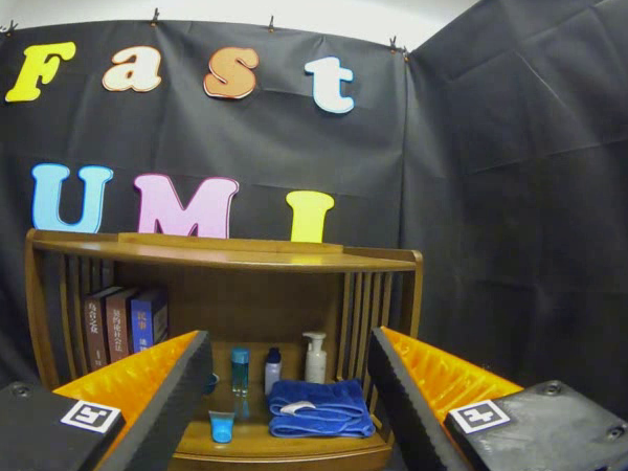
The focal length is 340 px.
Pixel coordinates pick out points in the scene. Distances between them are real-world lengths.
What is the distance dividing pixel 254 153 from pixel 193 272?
507 millimetres

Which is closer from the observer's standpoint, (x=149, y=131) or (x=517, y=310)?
(x=517, y=310)

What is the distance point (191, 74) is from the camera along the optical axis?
101.9cm

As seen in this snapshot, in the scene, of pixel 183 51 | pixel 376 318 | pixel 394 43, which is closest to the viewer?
pixel 376 318

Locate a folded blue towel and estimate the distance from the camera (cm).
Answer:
[318,409], 52.8 cm

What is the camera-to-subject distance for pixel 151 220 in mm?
944

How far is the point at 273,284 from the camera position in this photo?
30.12 inches

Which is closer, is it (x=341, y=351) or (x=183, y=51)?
(x=341, y=351)

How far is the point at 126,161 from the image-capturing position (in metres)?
0.945

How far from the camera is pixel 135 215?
0.943m

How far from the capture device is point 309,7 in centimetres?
145.1

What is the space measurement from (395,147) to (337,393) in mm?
947

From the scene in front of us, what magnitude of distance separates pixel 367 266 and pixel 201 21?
1298mm

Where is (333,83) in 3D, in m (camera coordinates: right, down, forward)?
(0.078, -0.636, 1.141)

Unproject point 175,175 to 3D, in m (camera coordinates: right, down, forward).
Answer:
(-0.422, -0.203, 0.969)

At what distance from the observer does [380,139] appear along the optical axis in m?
1.160

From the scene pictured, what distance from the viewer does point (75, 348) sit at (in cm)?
48.7

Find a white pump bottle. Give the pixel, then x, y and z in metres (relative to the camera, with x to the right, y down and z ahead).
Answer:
(315, 358), at (0.007, 0.303, 0.691)

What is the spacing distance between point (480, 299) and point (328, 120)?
2.729 feet

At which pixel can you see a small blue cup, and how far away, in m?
[220, 426], 0.503 m
